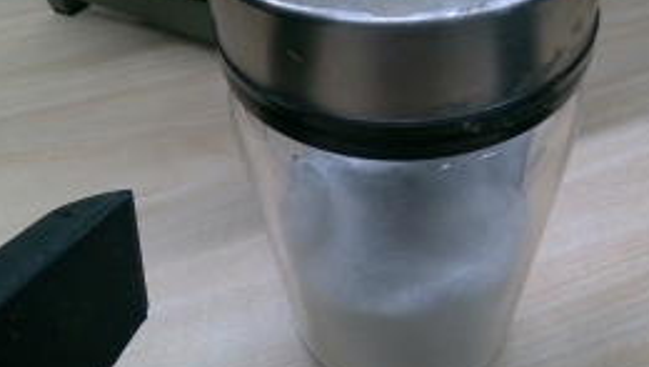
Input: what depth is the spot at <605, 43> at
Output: Depth: 22.1 centimetres.
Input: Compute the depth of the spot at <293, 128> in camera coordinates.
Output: The spot at <293, 128> sits about 8.0 centimetres away.
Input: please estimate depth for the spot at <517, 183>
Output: Depth: 8.7 centimetres.
